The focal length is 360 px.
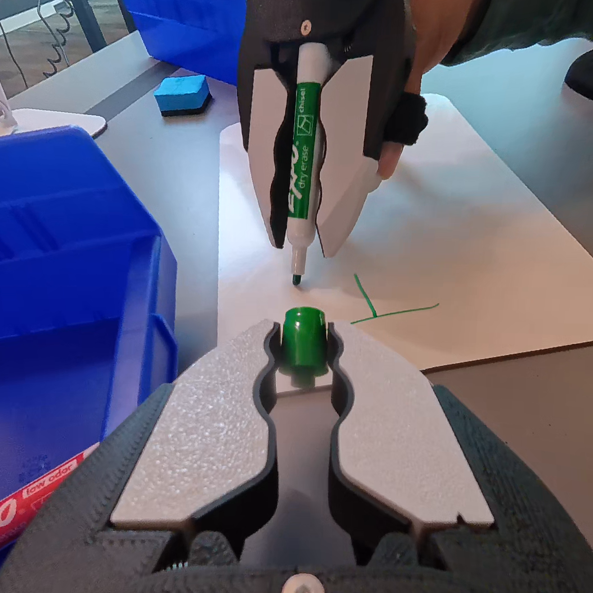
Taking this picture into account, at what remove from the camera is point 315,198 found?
214 mm

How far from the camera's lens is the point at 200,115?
1.435ft

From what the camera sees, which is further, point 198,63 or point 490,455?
point 198,63

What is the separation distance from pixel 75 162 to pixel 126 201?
0.081ft

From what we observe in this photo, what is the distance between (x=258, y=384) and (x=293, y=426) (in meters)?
0.087

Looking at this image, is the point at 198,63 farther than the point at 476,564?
Yes

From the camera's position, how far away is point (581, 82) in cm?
37.3

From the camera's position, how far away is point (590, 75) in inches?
14.48

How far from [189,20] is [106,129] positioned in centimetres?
16.1

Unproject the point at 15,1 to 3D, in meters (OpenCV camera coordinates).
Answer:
(-1.066, -1.089, 1.598)

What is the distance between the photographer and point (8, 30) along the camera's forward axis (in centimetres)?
412.0

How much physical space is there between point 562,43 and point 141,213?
53.9 centimetres

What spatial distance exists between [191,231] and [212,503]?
25.0cm

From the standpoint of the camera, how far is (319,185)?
0.704 ft

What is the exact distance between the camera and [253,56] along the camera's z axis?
0.721 ft

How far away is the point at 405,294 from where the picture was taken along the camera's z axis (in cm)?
22.0

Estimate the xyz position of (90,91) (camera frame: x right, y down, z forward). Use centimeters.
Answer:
(-26.6, -25.6, 52.5)

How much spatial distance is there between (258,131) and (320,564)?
0.220 m

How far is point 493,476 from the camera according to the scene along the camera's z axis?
0.066 meters

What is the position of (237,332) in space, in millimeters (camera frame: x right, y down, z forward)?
(-35, 24, 213)
